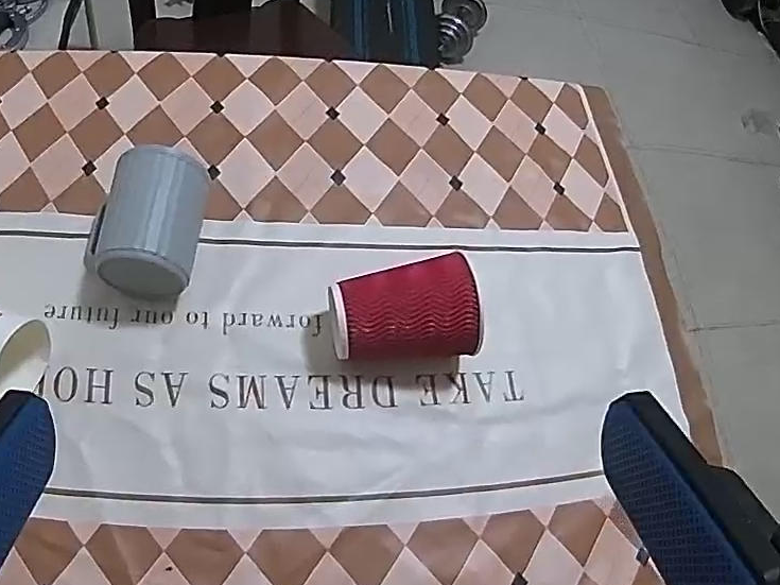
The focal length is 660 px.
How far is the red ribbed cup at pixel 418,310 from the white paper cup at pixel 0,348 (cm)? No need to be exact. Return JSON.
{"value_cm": 31}

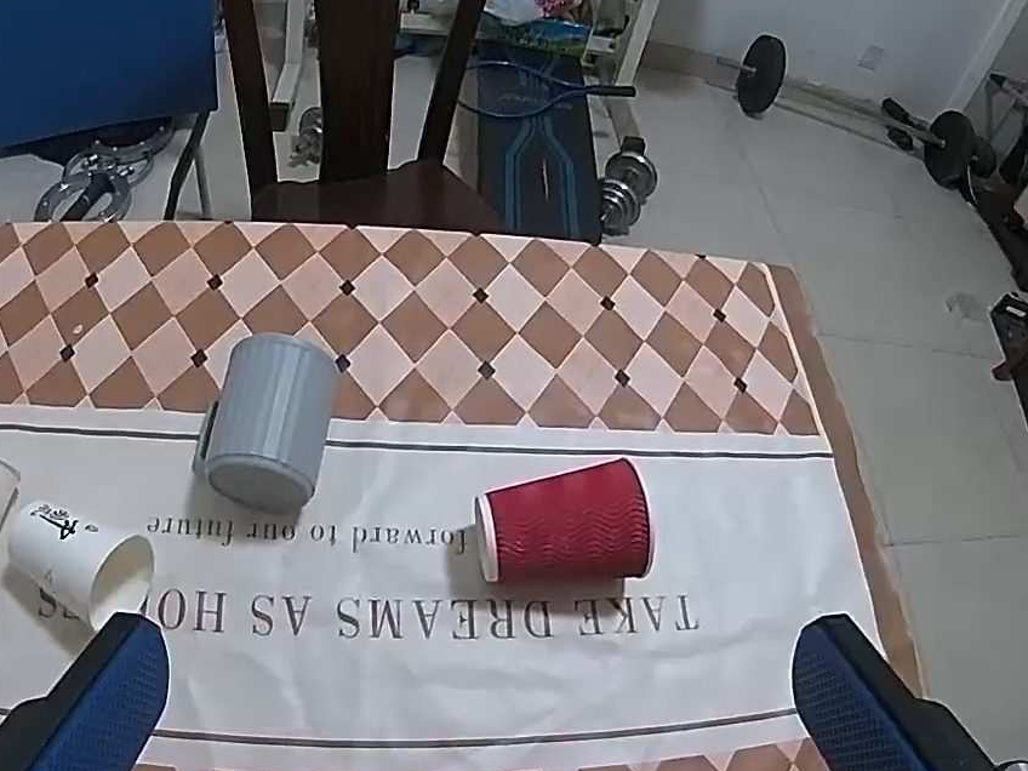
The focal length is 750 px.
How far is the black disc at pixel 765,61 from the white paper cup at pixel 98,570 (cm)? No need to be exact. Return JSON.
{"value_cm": 253}

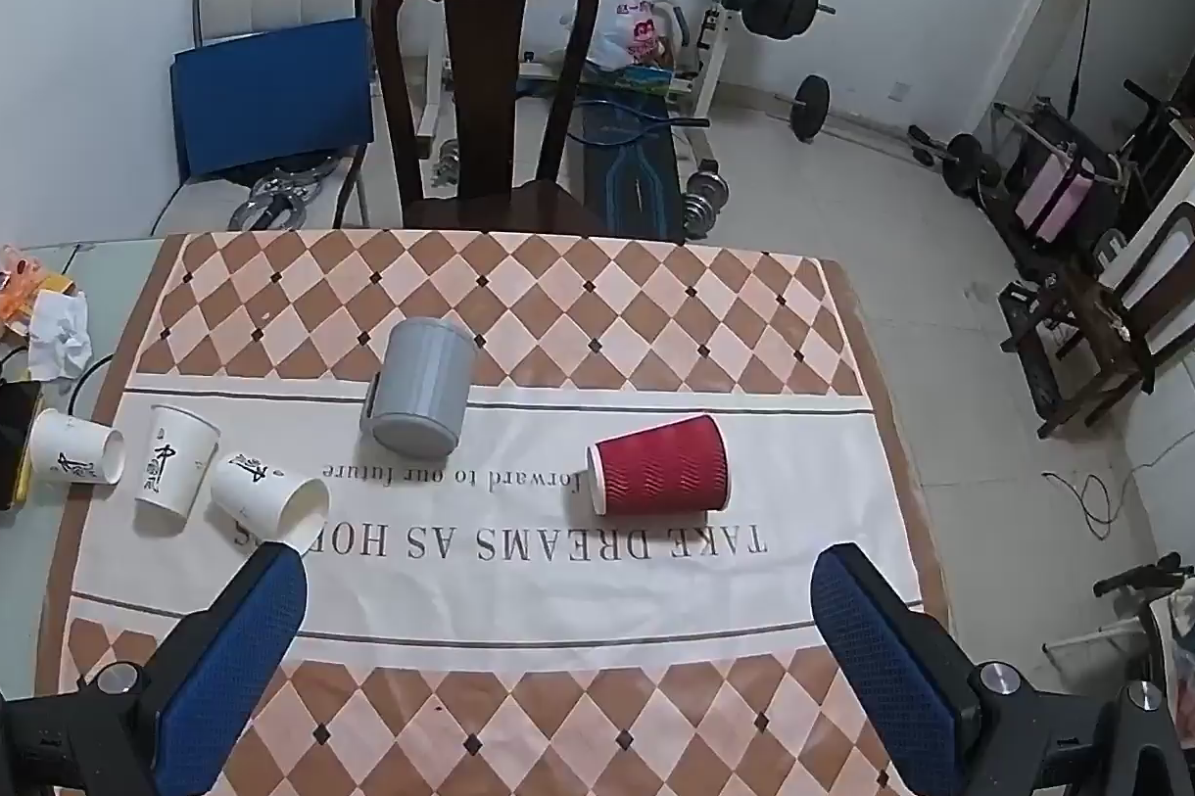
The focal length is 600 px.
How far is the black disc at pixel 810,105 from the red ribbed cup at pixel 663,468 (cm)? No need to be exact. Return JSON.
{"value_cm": 234}

